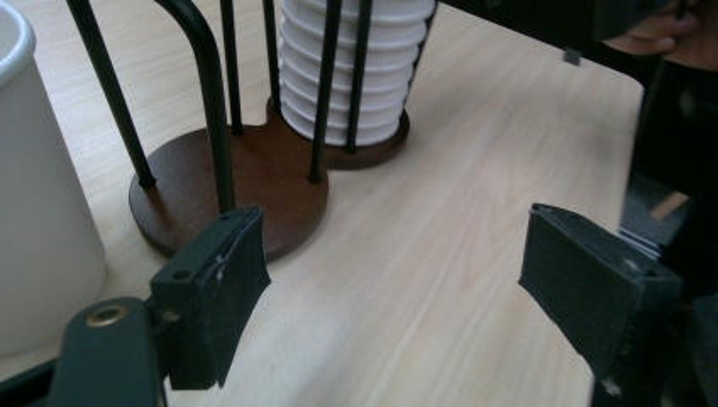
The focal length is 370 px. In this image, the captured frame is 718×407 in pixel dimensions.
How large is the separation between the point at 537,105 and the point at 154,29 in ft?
1.217

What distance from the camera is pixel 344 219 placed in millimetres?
219

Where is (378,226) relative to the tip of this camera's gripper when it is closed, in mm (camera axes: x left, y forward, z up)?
(-2, 106, -6)

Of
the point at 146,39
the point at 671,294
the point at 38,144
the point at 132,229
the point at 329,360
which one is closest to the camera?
the point at 671,294

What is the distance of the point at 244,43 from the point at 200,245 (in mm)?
322

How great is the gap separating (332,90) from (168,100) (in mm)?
135

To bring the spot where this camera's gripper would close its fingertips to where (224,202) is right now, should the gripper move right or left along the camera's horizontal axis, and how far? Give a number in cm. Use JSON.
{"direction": "left", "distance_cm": 6.4}

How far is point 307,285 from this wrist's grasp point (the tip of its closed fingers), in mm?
87

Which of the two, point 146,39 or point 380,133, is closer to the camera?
point 380,133

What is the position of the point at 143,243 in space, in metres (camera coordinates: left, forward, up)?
(0.110, 0.186, -0.020)

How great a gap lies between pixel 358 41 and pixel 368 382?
16.3cm

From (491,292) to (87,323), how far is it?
7.33 inches

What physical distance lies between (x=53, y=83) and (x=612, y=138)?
0.460 m

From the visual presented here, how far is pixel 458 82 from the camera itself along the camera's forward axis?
0.362 meters

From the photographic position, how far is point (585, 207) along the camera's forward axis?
265 mm

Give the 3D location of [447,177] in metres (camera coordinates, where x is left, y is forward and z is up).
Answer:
(-0.063, 0.262, 0.019)

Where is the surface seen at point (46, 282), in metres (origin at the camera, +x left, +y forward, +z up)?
(0.112, 0.131, -0.028)

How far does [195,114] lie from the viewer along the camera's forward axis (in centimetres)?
26.3

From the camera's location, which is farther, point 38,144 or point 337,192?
point 337,192

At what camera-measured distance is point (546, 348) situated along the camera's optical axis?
7.28 inches

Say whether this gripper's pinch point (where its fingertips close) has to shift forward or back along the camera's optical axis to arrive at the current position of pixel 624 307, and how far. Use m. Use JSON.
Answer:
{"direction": "back", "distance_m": 0.055}

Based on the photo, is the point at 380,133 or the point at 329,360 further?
the point at 380,133

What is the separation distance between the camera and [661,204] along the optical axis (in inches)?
52.16

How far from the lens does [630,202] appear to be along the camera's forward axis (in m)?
1.384

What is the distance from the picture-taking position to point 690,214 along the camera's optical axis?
0.389 m

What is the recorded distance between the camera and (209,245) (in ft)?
0.260

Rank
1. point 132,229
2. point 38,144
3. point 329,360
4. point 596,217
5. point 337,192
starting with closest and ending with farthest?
1. point 38,144
2. point 329,360
3. point 132,229
4. point 337,192
5. point 596,217
